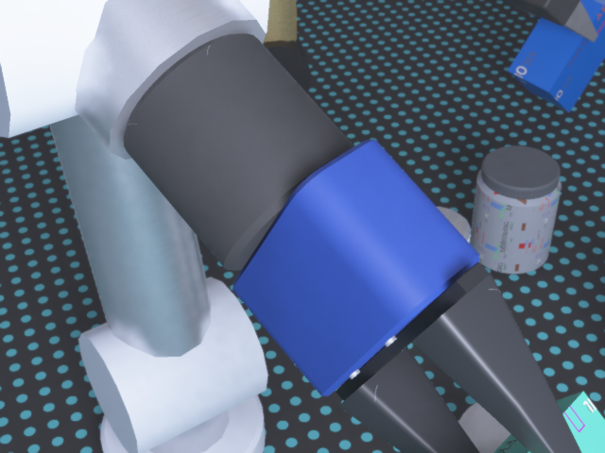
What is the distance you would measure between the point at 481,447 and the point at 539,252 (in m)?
0.28

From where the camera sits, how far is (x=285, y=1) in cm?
103.8

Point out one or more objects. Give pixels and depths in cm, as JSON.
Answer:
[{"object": "jar", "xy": [515, 209], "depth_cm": 94.7}]

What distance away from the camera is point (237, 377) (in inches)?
29.39

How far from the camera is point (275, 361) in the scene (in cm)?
91.7

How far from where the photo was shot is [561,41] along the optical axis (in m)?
1.13

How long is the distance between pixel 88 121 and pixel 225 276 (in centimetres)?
63.9

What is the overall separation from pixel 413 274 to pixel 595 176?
883mm

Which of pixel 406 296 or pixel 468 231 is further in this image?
pixel 468 231

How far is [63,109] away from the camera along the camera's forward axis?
1.268ft

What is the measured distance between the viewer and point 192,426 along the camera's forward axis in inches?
29.53

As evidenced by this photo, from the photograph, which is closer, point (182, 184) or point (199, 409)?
point (182, 184)

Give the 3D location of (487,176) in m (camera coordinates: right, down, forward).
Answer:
(0.191, -0.052, 0.955)

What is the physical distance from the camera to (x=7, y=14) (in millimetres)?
342

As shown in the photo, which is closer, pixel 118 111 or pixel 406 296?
pixel 406 296

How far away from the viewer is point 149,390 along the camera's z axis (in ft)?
2.33

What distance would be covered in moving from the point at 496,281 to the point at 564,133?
0.32 metres

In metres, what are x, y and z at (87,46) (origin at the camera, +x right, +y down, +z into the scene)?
(-0.084, -0.071, 0.363)
